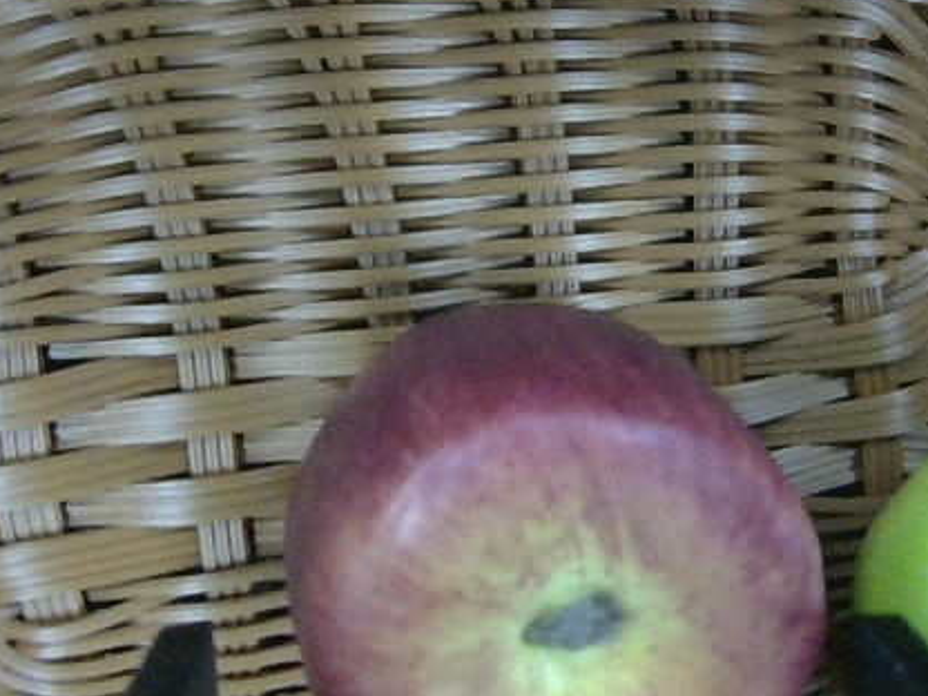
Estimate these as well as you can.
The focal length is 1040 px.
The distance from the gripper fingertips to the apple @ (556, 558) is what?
Approximately 3.9 centimetres.
